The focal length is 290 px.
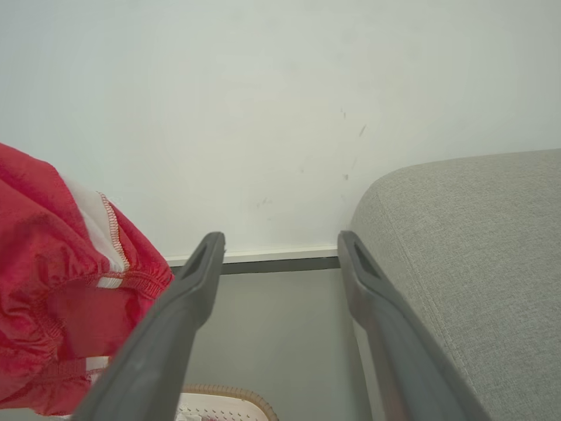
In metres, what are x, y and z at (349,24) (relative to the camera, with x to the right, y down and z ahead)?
(0.110, -0.299, 0.475)

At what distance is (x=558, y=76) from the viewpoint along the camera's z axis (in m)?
0.49

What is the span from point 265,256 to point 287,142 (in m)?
0.31

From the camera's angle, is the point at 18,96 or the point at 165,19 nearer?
the point at 165,19

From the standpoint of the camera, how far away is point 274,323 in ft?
2.14

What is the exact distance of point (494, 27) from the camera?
18.09 inches

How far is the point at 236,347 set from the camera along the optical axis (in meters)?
0.61

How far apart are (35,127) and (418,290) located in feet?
2.56

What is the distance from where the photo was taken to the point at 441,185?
0.34 meters

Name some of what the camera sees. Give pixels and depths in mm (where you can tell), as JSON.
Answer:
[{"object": "lifted clothing", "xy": [4, 246]}, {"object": "seat", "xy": [530, 263], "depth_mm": 212}]

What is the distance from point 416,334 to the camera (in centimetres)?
6.3

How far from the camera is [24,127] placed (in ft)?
2.04

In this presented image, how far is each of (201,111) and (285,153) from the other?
18.0 centimetres

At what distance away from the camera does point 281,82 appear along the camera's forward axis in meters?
0.53

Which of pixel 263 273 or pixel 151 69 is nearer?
pixel 151 69

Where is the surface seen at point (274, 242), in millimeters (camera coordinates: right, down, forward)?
(-16, 83, 739)

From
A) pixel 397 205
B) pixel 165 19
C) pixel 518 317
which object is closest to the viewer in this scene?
pixel 518 317

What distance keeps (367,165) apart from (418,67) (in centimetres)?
19.3
